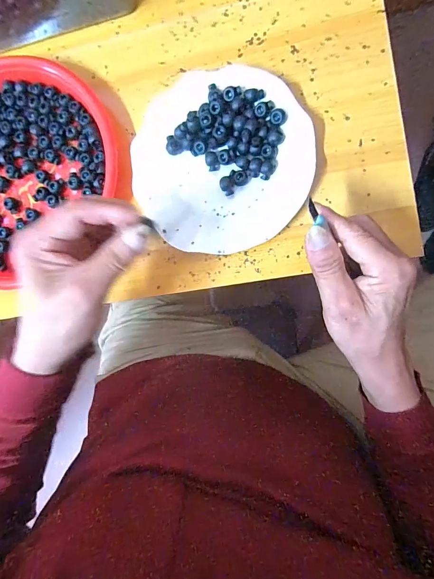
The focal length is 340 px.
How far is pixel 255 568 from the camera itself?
311 mm

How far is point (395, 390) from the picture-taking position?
273mm

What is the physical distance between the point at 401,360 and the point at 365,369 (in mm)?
30

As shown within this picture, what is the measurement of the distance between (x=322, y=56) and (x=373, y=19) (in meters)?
0.058

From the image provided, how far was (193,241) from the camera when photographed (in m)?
0.350

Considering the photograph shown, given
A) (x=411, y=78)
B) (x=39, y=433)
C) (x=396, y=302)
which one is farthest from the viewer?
(x=411, y=78)

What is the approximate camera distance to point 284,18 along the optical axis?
14.01 inches

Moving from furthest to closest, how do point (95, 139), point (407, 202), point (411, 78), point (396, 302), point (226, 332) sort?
1. point (411, 78)
2. point (226, 332)
3. point (95, 139)
4. point (407, 202)
5. point (396, 302)

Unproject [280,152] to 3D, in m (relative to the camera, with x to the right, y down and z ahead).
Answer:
(0.066, -0.141, 0.346)

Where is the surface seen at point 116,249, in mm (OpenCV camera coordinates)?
(-70, -28, 236)

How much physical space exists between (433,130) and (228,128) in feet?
2.372

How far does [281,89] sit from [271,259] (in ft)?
0.553

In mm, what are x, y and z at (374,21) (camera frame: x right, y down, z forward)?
(158, -269, 339)

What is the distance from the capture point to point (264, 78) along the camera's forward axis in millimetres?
338

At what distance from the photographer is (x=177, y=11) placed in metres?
0.378

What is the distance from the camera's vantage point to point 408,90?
0.789 m

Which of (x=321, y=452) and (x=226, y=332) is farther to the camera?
(x=226, y=332)

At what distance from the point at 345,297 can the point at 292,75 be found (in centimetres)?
25.4

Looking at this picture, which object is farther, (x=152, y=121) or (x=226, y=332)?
(x=226, y=332)

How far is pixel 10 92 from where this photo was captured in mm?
395

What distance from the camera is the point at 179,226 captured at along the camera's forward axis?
14.04 inches

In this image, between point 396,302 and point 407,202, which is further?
point 407,202

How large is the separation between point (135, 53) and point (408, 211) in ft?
1.131
